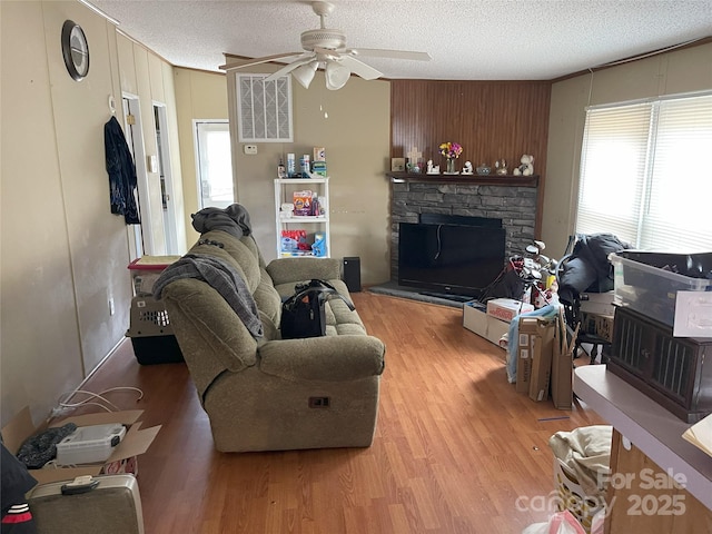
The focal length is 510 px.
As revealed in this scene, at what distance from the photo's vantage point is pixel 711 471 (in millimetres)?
962

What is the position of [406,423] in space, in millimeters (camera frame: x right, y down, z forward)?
(296, 914, 2979)

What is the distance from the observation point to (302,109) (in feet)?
17.6

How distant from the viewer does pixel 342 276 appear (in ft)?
18.6

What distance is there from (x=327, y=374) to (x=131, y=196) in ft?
8.89

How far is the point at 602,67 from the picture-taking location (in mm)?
4496

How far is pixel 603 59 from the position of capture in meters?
4.21

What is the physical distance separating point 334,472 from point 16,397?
169cm

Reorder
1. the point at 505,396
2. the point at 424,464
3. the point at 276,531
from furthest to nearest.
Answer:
1. the point at 505,396
2. the point at 424,464
3. the point at 276,531

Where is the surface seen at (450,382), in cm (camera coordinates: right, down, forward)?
(65, 79, 351)

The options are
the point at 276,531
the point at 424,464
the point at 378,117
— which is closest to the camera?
the point at 276,531

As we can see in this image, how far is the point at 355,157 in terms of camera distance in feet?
18.4

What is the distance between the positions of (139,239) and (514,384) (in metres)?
3.71

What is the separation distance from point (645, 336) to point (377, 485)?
5.14 feet

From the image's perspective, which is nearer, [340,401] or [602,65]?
[340,401]

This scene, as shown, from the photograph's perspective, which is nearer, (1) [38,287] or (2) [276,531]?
(2) [276,531]

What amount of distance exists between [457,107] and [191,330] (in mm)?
4240

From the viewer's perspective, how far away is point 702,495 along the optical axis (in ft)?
3.13

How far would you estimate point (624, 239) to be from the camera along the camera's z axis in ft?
14.0

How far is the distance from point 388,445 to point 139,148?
3822 mm

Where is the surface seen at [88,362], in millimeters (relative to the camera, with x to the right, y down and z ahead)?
(-1862, 662, 3545)

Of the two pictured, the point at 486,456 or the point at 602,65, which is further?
the point at 602,65

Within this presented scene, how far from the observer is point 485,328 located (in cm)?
428
